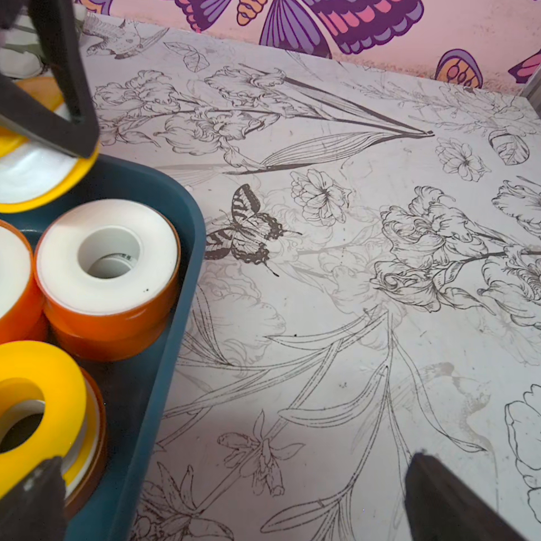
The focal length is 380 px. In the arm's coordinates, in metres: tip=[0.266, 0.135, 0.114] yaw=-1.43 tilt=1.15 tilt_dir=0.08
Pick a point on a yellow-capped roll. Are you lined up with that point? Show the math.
Yellow-capped roll: at (25, 373)
Spot straight below the gripper: (208, 534)
Gap right in the image ≈ -0.083 m
Gap up in the image ≈ 0.044 m
Image right, in the arm's axes = (cos(yaw), sin(yaw)) = (cos(-1.43), sin(-1.43)) = (0.140, -0.990)
Image up, in the arm's axes = (-sin(yaw), cos(yaw)) = (0.990, 0.140)
Move = gap right × image right + gap up × image up = -0.083 × (0.140, -0.990) + 0.044 × (0.990, 0.140) = (0.032, 0.088) m
Target = tip + move = (0.266, 0.135) + (0.032, 0.088) = (0.298, 0.223) m
Distance to move = √(0.032² + 0.088²) = 0.094 m
Lined up (within 0.02 m)? 0.094 ≥ 0.02, so no
